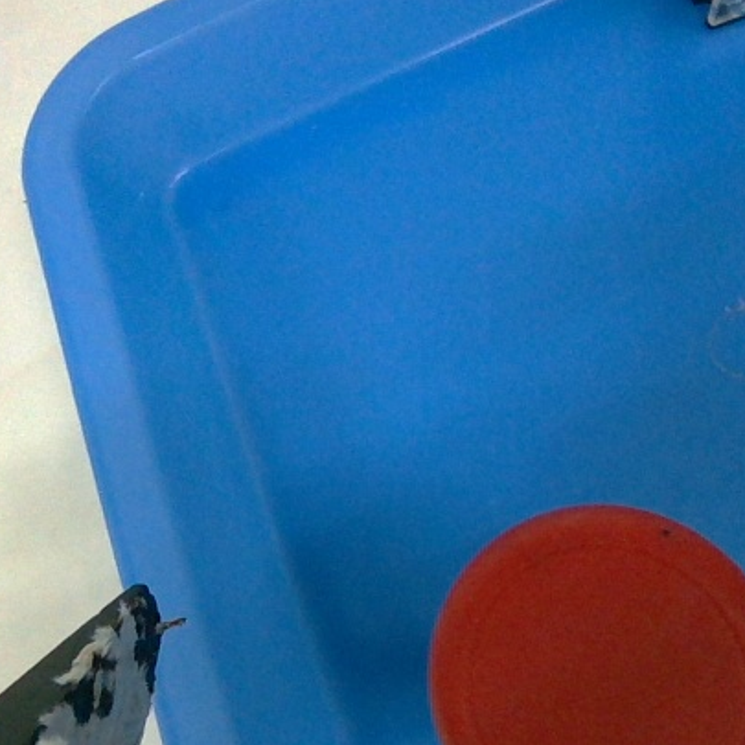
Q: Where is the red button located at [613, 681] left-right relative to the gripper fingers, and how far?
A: Right: 1.3 centimeters
